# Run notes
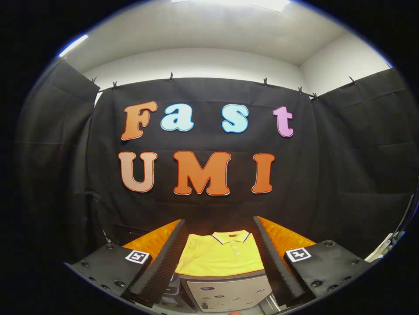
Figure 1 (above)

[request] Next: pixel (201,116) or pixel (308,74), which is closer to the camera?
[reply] Pixel (201,116)
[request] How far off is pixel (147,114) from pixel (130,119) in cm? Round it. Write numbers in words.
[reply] Sixteen centimetres
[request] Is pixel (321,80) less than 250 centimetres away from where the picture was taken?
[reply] Yes
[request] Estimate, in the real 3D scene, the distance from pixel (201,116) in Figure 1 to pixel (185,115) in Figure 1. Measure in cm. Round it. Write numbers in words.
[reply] Twelve centimetres
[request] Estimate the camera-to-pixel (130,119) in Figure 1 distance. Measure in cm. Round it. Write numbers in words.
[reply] Ninety-nine centimetres
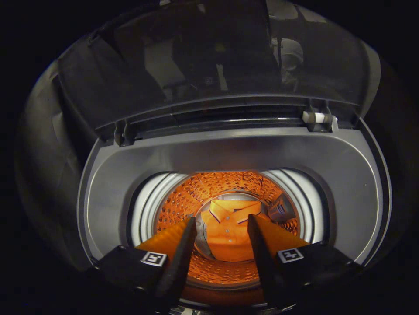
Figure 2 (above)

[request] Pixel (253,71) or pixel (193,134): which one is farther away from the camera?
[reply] Pixel (193,134)
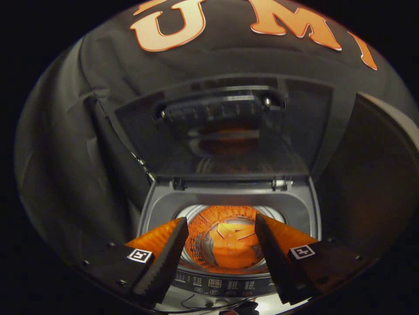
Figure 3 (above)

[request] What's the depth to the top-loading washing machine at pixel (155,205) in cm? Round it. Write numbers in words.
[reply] Thirty centimetres
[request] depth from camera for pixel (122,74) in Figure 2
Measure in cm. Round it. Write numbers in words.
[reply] Ten centimetres
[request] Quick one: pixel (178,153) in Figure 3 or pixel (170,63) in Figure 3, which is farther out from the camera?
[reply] Pixel (170,63) in Figure 3
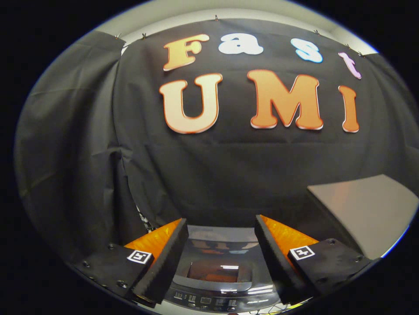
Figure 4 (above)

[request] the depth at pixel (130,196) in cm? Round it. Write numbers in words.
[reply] Seventy-three centimetres
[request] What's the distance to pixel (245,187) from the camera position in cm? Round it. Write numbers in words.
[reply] Seventy-one centimetres
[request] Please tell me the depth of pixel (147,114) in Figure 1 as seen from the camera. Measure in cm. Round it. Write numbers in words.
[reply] One hundred one centimetres
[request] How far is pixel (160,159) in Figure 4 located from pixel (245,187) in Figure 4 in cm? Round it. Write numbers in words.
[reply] Forty-nine centimetres
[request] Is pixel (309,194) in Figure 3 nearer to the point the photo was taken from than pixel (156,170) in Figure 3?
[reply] Yes
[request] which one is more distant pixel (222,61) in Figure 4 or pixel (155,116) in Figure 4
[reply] Pixel (155,116) in Figure 4
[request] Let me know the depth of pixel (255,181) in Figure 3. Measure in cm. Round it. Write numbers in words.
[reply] Twenty-eight centimetres
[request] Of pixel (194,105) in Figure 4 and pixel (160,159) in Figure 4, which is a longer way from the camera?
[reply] Pixel (160,159) in Figure 4
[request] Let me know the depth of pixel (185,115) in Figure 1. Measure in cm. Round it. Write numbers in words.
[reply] One hundred one centimetres
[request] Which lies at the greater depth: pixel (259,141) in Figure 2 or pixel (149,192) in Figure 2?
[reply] Pixel (149,192) in Figure 2
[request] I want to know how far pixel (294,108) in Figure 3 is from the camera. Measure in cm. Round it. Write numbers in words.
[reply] Seventeen centimetres
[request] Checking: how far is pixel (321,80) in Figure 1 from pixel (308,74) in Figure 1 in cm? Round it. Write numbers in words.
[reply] Thirty centimetres
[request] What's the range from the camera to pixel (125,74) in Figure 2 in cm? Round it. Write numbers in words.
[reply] Ten centimetres
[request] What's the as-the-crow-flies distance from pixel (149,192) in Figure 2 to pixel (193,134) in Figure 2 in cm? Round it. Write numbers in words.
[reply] Fourteen centimetres
